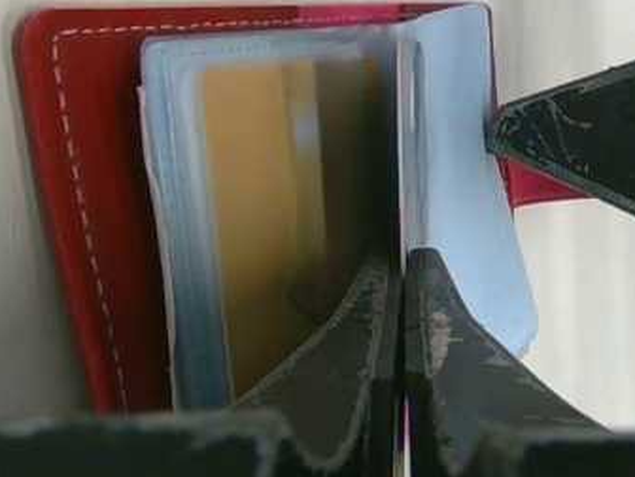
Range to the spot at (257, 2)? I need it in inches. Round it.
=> Judging by eye, the spot at (257, 2) is 6 in from the camera.
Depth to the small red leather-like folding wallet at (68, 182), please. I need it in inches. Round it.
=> Looking through the camera, the small red leather-like folding wallet at (68, 182) is about 4 in away.
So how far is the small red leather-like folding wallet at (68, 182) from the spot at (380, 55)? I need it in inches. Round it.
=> A string stretched from the small red leather-like folding wallet at (68, 182) to the spot at (380, 55) would measure 3 in.
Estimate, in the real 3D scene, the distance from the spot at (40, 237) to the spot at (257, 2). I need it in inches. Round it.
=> The Euclidean distance from the spot at (40, 237) to the spot at (257, 2) measures 2 in.
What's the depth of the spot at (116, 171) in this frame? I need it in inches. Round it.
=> In camera coordinates, the spot at (116, 171) has a depth of 4 in.
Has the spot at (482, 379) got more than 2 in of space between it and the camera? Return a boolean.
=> true
